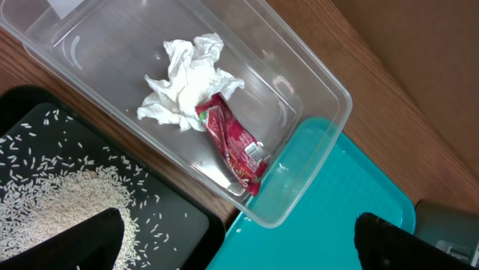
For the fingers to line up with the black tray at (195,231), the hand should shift 0.058 metres to the left.
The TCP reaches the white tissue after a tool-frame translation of 0.049 metres to the left, 0.005 metres up and 0.204 metres forward.
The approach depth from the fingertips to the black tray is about 0.159 metres.
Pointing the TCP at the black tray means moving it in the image down.
